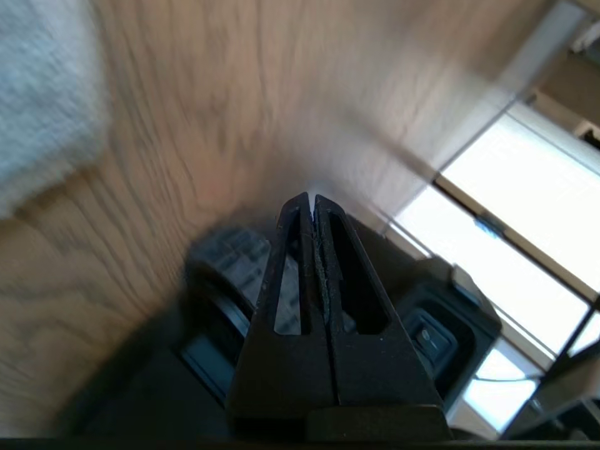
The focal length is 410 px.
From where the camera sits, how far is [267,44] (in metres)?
0.28

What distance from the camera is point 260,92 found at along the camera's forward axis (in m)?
0.31

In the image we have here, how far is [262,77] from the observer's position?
0.30m

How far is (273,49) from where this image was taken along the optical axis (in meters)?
0.29

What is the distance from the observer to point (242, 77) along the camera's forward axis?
28.0 cm

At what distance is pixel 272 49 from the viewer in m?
0.29

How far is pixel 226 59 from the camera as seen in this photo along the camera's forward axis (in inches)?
10.06
